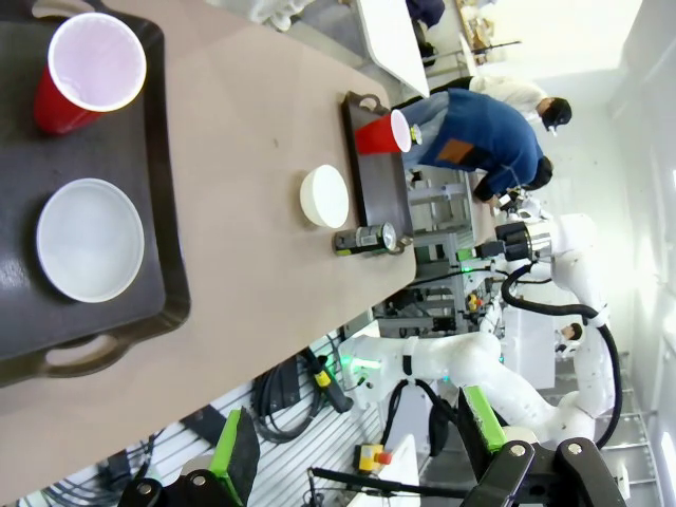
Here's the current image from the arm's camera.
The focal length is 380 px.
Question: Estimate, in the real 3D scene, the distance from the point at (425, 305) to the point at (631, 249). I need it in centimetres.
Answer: 329.5 centimetres

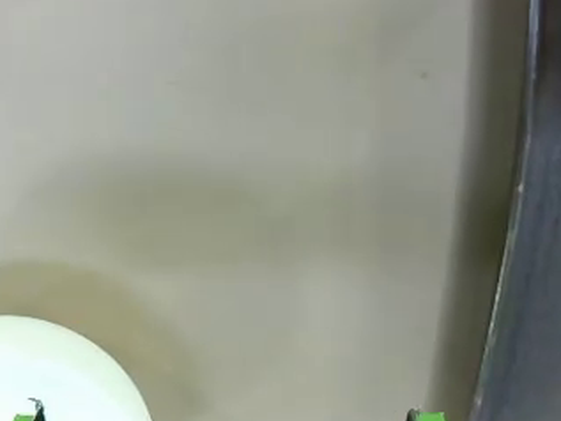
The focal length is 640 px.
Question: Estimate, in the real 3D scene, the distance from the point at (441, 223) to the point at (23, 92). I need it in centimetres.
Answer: 15.0 centimetres

